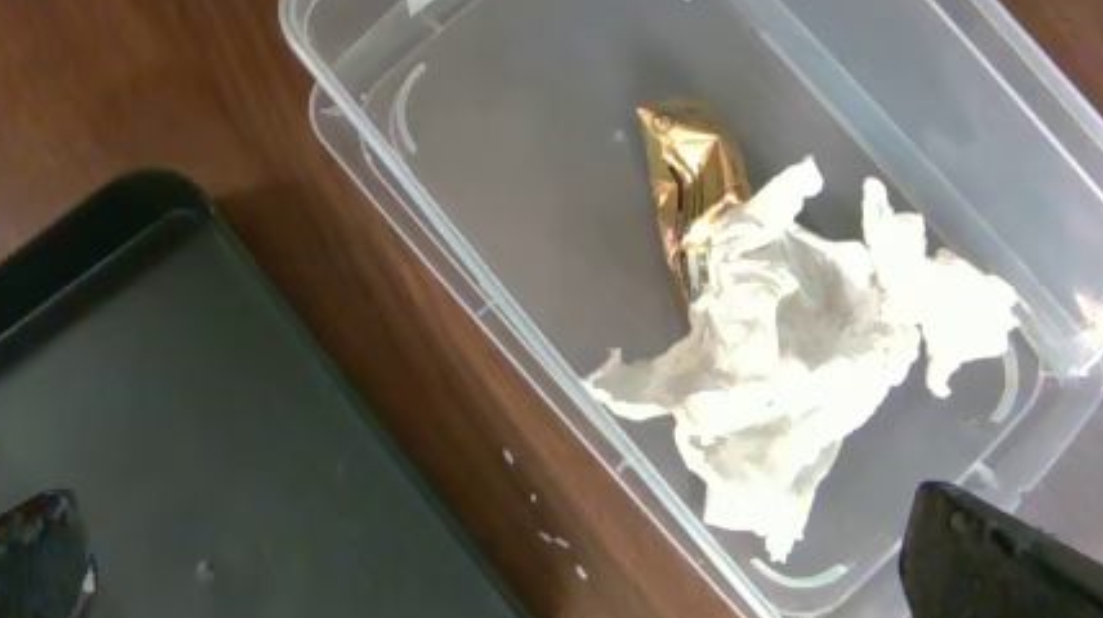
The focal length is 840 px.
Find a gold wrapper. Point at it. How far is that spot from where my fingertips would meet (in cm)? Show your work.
Where the fingertips would meet: pixel (497, 533), depth ≈ 9.5 cm
Gold wrapper: pixel (694, 158), depth ≈ 33.3 cm
Ahead = object depth - fingertip depth = 33.3 - 9.5 = 23.8 cm
Right of the fingertips ≈ 7.6 cm
Down from the fingertips ≈ -6.5 cm
Distance = √(ahead² + right² + down²) = √(23.8² + 7.6² + (-6.5)²) = 25.8 cm
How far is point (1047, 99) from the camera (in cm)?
28.1
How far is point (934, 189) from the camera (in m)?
0.36
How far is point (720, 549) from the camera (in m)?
0.33
